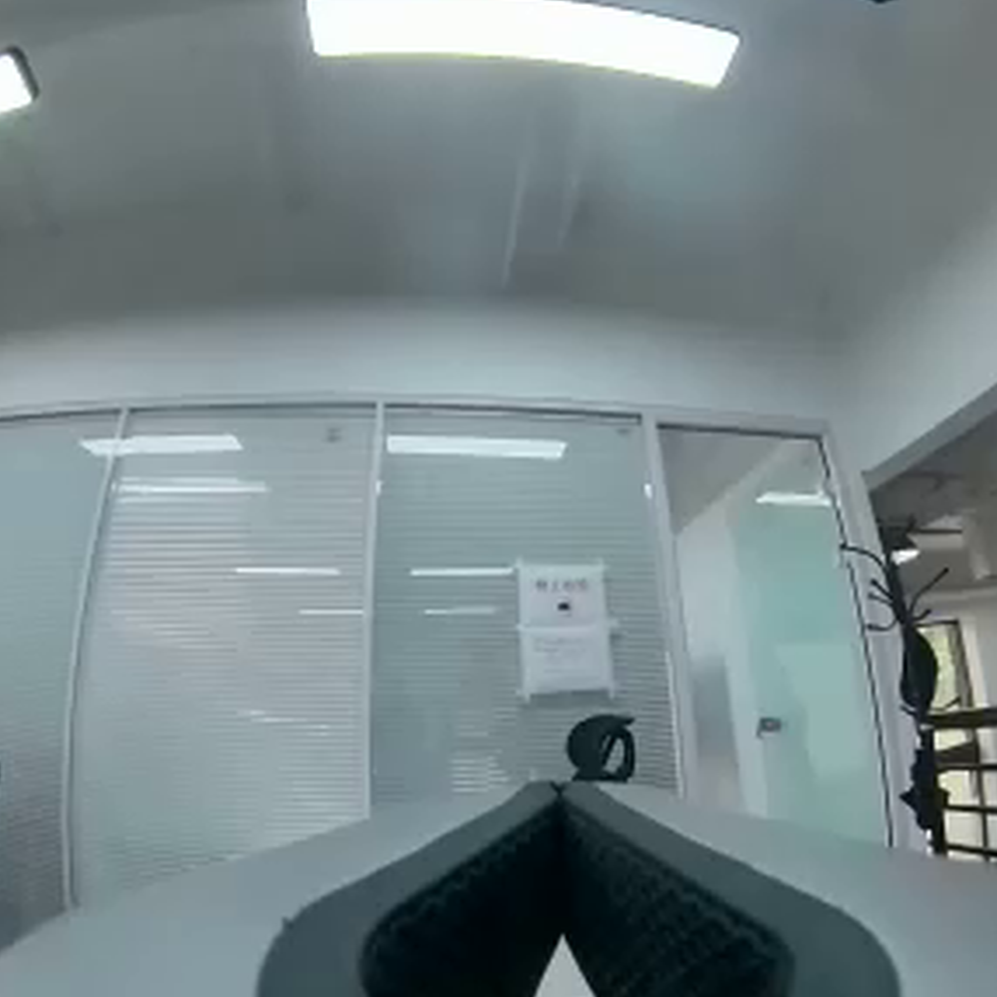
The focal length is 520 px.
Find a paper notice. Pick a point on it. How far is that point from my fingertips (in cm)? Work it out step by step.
Where the fingertips would meet: pixel (602, 767), depth ~ 11.0 cm
Paper notice: pixel (573, 643), depth ~ 183.2 cm
Ahead = object depth - fingertip depth = 183.2 - 11.0 = 172.2 cm
Right of the fingertips ~ 1.8 cm
Down from the fingertips ~ 36.3 cm
Straight-line distance = sqrt(ahead**2 + right**2 + down**2) = sqrt(172.2**2 + 1.8**2 + 36.3**2) = 176.0 cm
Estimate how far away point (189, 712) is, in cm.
150.4
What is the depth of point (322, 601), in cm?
172.5
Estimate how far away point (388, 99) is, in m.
1.957
